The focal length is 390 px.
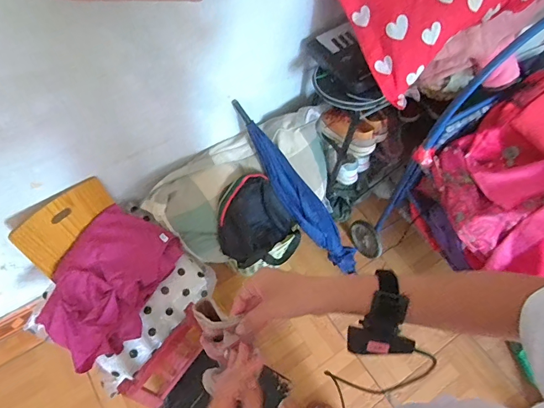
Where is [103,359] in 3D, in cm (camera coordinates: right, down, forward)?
(-43.7, 40.2, 99.9)

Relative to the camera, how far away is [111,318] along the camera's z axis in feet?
3.285

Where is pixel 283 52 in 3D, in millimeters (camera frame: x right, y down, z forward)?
(32, -432, 1100)

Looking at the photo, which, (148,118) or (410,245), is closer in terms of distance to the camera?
(148,118)

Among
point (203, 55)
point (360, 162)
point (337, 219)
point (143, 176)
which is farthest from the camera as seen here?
point (337, 219)

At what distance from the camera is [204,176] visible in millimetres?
1172

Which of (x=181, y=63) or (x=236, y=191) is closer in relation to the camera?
(x=181, y=63)

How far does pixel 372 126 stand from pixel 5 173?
3.120ft

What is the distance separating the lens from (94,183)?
41.51 inches

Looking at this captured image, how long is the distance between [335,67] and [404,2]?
23.8 cm

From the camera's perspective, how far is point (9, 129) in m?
0.785

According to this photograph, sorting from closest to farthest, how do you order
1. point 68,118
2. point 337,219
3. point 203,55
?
point 68,118
point 203,55
point 337,219

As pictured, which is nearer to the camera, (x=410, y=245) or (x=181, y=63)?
(x=181, y=63)

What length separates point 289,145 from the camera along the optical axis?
47.88 inches

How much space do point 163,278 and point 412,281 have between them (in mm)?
923

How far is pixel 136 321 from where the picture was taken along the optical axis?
103.0 cm

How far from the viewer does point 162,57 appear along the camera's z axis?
0.886 metres

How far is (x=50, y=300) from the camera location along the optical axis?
1.033m

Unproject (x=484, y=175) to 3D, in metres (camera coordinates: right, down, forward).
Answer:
(0.550, -0.074, 1.002)

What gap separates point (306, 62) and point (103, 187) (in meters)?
0.691

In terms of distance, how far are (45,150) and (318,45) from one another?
0.733 m

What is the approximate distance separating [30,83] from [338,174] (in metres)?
0.899

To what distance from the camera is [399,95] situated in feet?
3.013
